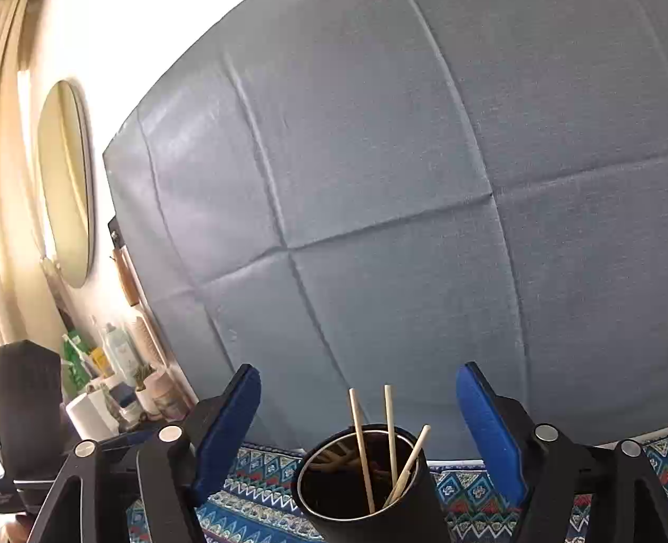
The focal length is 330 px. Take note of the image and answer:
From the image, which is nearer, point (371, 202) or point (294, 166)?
point (371, 202)

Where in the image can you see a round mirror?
(65,181)

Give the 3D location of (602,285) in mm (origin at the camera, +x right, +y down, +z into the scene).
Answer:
(226, 10, 204)

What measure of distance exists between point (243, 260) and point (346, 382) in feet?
0.621

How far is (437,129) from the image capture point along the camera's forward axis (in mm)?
236

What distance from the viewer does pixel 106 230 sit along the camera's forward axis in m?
0.558

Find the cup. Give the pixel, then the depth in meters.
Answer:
(386, 524), 0.168 meters

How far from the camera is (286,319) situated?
375mm

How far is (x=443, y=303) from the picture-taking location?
280 millimetres

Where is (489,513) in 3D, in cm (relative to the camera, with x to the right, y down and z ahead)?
(16.6, 26.5, 25.1)

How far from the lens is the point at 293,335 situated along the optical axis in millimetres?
378

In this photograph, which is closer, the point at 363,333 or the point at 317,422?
the point at 363,333

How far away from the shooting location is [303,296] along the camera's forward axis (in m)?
0.350

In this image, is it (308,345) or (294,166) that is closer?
(294,166)

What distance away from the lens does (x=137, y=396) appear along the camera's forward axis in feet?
1.929

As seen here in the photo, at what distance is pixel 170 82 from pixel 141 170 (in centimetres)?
15.0

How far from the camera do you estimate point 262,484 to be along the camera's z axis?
421 mm

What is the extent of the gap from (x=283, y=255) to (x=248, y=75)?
20.7 centimetres

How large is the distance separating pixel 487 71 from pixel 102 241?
2.435 ft

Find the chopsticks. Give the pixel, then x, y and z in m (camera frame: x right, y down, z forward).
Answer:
[363,451], at (0.024, 0.157, 0.251)
